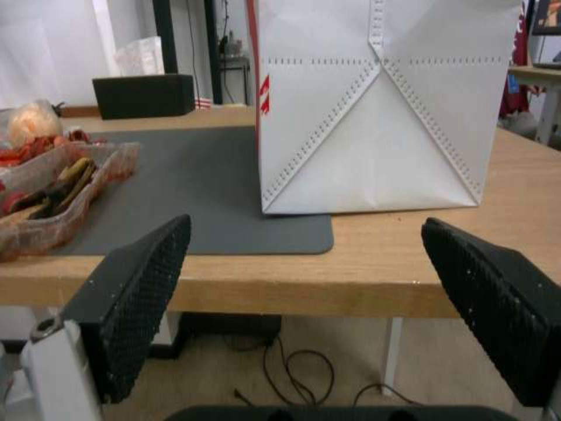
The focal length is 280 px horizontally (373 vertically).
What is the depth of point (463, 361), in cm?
108.6
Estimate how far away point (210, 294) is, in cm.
18.3
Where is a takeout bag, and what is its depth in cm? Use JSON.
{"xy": [378, 91], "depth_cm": 22.6}
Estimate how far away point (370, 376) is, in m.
1.05
